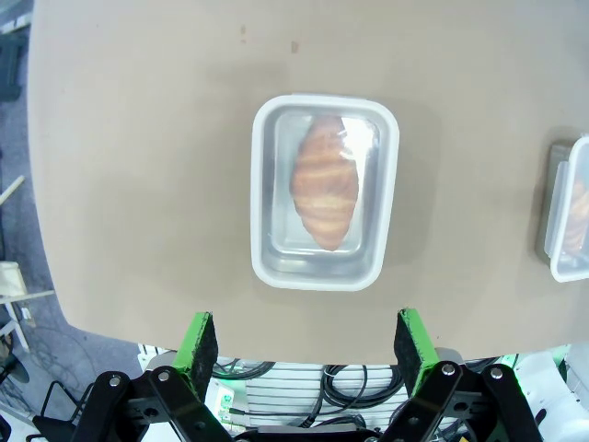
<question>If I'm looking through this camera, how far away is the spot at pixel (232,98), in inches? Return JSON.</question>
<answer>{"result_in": 13.2}</answer>
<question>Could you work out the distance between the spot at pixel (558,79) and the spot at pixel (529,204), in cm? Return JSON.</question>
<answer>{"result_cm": 17.4}</answer>
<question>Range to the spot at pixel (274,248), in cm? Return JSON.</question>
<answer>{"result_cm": 39.0}</answer>
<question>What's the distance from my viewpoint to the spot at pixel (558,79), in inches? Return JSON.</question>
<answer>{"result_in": 11.8}</answer>
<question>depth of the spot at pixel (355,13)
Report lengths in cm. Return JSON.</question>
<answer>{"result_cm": 29.7}</answer>
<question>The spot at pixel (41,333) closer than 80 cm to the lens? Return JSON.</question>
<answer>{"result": false}</answer>
